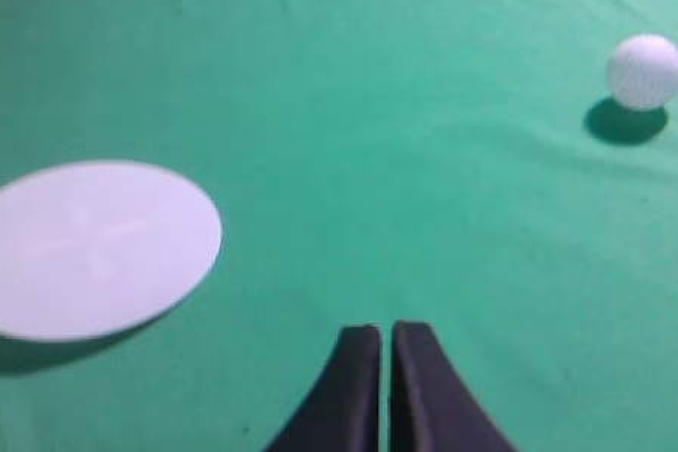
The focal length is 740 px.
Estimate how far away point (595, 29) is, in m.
0.492
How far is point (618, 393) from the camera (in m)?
0.270
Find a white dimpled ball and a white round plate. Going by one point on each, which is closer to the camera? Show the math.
White dimpled ball: at (648, 67), depth: about 38.2 cm
White round plate: at (85, 249), depth: about 34.1 cm
Compare the depths: 34.1 < 38.2
Answer: white round plate
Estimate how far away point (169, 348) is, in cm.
30.0
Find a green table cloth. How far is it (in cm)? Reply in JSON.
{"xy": [377, 86], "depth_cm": 45.4}
